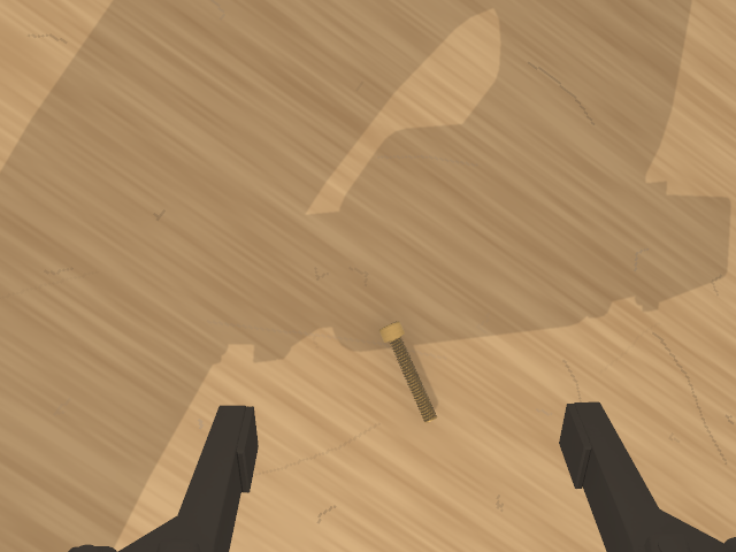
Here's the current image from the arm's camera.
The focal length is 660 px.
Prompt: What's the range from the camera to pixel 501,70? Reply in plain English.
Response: Somewhere near 19.0 cm.

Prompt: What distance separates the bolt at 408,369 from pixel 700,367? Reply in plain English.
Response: The distance is about 8.8 cm.

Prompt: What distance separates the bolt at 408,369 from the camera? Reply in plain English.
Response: Approximately 17.4 cm.

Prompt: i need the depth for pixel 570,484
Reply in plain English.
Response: 18.1 cm from the camera.

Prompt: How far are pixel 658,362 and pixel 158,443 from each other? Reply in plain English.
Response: Somewhere around 13.9 cm.

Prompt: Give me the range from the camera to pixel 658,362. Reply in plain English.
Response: It's about 18.8 cm away.

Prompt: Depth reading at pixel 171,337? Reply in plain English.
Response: It's 17.1 cm away.

